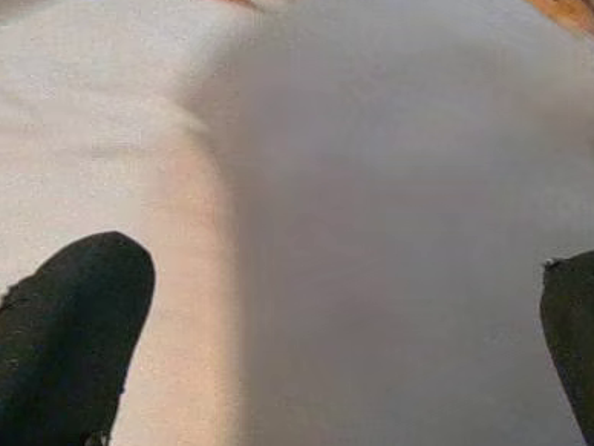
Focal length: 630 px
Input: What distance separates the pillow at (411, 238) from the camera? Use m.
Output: 0.264
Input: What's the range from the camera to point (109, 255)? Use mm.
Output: 92
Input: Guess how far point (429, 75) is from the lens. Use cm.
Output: 33.2
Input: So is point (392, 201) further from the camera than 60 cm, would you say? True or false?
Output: false
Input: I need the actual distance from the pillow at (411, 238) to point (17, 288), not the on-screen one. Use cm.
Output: 20.1
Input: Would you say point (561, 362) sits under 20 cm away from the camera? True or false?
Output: true
